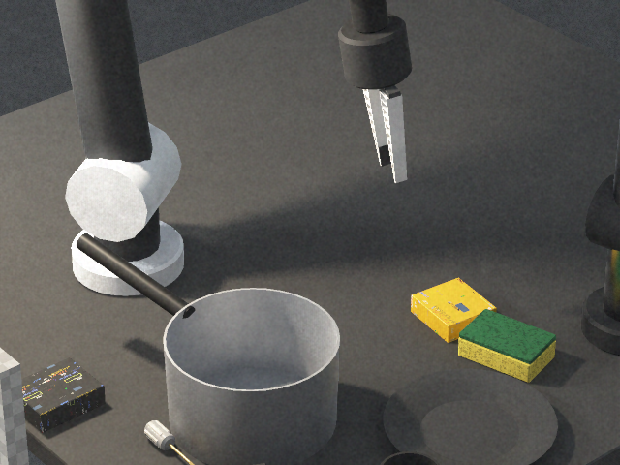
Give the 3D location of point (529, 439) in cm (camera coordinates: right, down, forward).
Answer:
(24.9, 23.5, 248.3)

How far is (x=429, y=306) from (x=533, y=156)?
0.433m

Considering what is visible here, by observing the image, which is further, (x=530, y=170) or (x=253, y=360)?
(x=530, y=170)

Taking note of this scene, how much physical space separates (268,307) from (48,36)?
2554 mm

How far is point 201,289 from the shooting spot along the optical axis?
9.023 ft

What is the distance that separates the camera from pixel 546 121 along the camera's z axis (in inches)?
122.23

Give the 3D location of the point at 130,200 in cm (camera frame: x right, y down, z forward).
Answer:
(-21.9, -4.0, 266.0)

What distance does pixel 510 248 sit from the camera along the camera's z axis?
283.0 cm

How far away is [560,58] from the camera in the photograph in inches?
128.42

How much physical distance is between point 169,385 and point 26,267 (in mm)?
408

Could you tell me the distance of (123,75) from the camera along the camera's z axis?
2612 mm

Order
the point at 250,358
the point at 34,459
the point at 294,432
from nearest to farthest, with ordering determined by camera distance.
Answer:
1. the point at 294,432
2. the point at 250,358
3. the point at 34,459

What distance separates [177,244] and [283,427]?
428 millimetres

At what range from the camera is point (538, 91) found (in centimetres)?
317.8

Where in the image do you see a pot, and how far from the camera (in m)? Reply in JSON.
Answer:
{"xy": [242, 357], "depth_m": 2.597}

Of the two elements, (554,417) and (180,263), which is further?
(180,263)

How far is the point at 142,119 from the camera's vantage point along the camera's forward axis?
2.660m

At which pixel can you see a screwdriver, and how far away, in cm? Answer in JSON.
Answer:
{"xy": [162, 438], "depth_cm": 246.7}

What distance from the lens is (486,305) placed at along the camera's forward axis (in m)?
2.676
